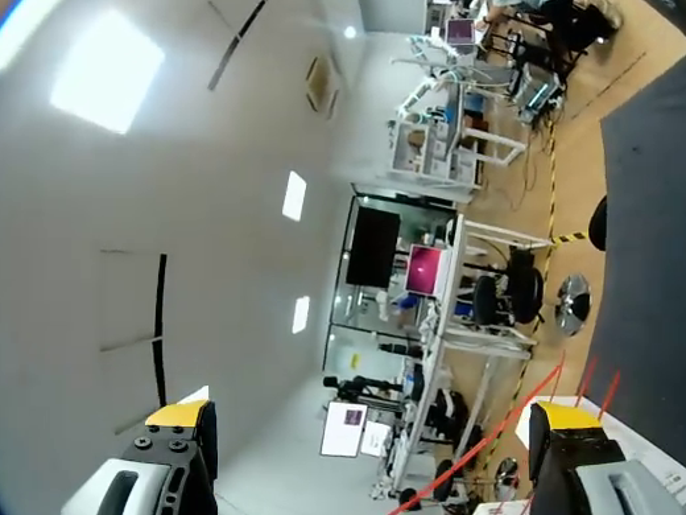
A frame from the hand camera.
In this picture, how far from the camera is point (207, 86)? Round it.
1.6 metres
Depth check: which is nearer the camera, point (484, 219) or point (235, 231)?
Point (235, 231)
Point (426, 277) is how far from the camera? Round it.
2.0 metres
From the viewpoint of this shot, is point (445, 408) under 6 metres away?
Yes
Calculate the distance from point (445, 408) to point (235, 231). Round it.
2.9 metres
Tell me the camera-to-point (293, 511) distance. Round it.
1.9 metres
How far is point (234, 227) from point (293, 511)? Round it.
2.9 metres
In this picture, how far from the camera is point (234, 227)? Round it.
2.5 metres
